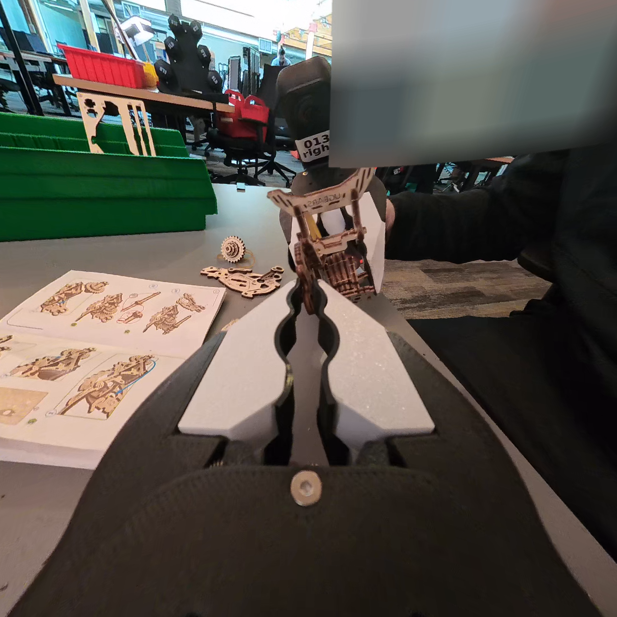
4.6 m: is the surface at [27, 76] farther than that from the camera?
No
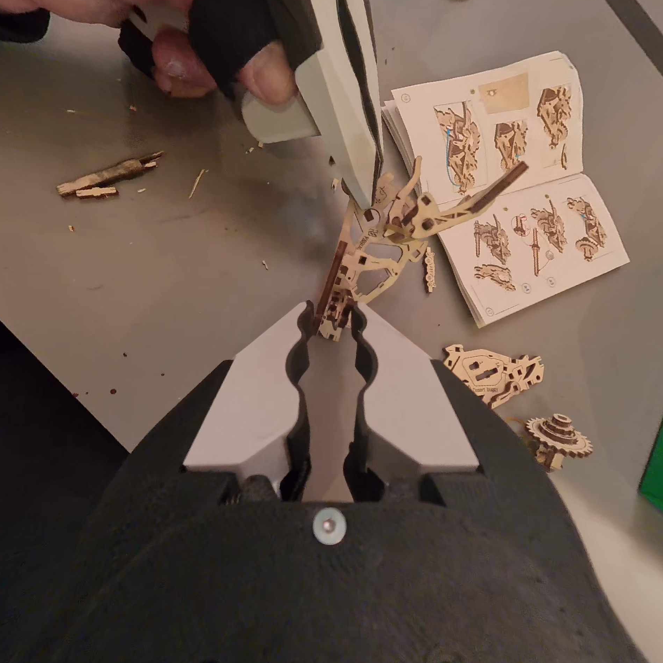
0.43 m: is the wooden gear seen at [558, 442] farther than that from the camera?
No
